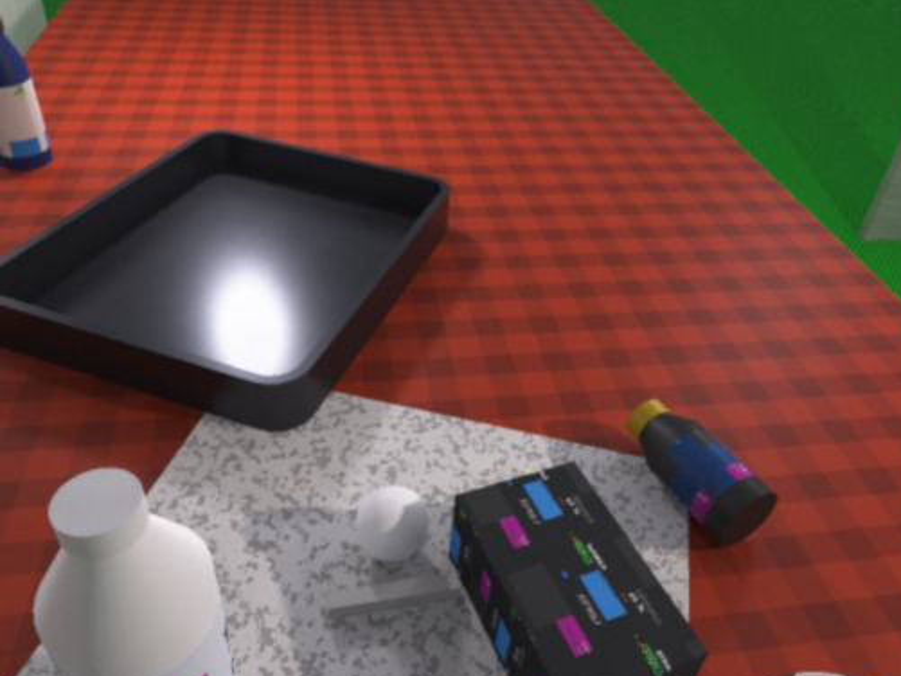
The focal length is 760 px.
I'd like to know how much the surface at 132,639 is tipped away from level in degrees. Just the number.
60

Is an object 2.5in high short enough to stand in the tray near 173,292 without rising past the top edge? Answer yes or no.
no

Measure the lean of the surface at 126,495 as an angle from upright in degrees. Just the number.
90

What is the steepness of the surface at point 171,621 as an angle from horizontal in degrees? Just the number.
60

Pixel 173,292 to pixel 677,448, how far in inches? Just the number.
16.4

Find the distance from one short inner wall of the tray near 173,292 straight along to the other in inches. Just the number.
12.3

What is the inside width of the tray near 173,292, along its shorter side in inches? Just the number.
10.2

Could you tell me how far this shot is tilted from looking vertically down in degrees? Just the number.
52

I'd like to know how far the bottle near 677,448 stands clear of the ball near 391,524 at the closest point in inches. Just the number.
6.0

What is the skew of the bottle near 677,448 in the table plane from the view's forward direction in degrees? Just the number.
32

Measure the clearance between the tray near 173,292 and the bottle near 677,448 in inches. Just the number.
8.3

